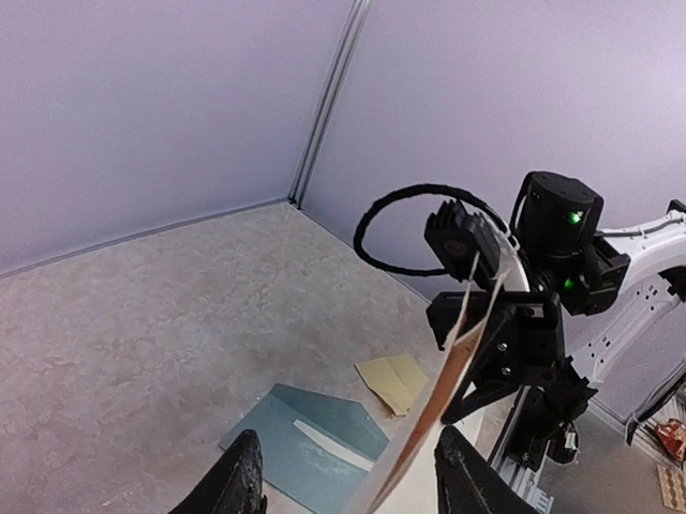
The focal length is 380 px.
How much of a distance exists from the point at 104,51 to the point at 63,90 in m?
0.083

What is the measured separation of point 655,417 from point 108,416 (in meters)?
1.123

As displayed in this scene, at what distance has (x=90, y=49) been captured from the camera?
0.403m

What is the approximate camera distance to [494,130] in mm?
689

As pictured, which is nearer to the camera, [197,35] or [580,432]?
[197,35]

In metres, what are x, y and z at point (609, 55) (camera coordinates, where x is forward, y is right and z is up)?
(0.507, 0.488, 0.373)

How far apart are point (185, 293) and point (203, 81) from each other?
37.6cm

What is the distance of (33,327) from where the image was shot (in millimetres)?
404

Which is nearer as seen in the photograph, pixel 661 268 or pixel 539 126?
pixel 661 268

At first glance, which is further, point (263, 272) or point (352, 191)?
point (352, 191)

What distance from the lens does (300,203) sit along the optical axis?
1039 millimetres

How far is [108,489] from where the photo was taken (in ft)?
0.966

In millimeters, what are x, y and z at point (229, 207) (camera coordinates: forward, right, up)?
(851, -266, 118)

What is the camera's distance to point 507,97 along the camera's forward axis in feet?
2.143

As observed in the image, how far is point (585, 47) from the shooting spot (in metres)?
0.530

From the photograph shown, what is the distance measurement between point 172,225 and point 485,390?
67.8cm

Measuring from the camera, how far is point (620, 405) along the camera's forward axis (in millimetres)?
643
